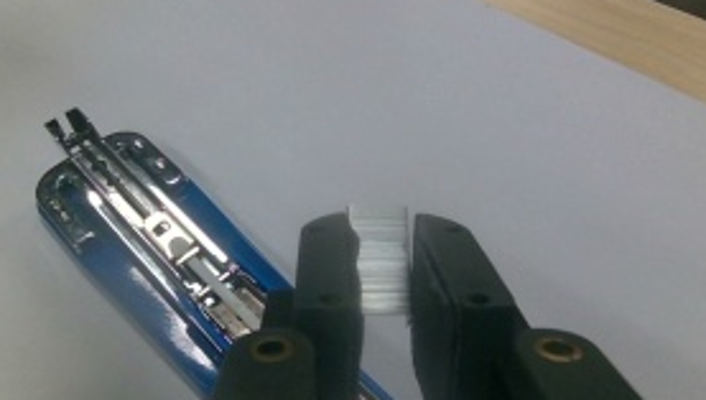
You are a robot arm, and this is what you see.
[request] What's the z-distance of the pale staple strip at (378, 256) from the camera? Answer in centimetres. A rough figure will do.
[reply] approximately 9 cm
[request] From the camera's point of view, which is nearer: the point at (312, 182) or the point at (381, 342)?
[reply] the point at (381, 342)
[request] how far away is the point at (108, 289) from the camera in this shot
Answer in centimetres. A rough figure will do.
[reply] approximately 21 cm
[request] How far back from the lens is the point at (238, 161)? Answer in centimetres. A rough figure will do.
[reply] approximately 26 cm
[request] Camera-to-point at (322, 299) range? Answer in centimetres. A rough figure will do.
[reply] approximately 8 cm
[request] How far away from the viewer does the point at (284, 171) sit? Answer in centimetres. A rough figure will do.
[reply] approximately 25 cm
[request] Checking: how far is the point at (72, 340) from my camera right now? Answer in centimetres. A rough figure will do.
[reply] approximately 20 cm
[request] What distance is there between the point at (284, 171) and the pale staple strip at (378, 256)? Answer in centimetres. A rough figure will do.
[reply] approximately 17 cm
